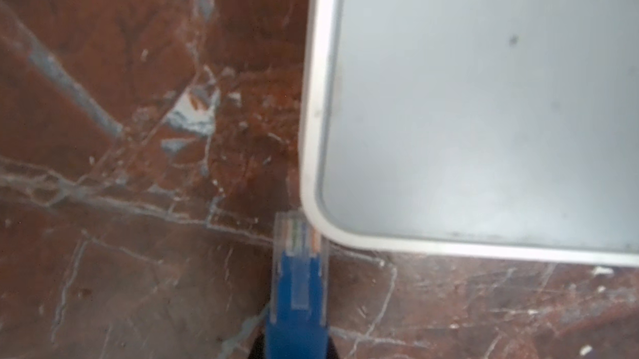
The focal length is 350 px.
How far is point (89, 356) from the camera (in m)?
0.097
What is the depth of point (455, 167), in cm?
6.0
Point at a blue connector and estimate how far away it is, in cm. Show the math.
Position in the image: (295, 335)
Endpoints: (265, 339), (327, 339)
Apparent span = 327 - 265 = 62 px
True span: about 1.3 cm
Depth = focal length * true span / apparent span = 350 * 1.3 / 62 = 7.3 cm
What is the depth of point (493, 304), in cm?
9.3
